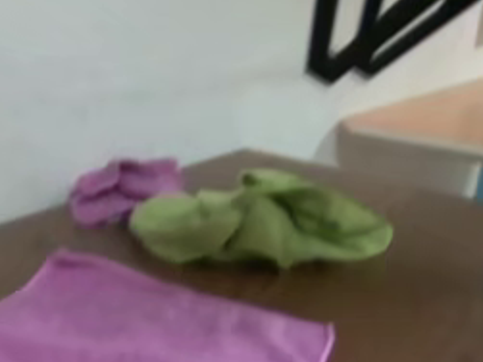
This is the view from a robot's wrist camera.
| depth to the green towel | 70.6 cm |
| the green towel maximum length | 28.7 cm |
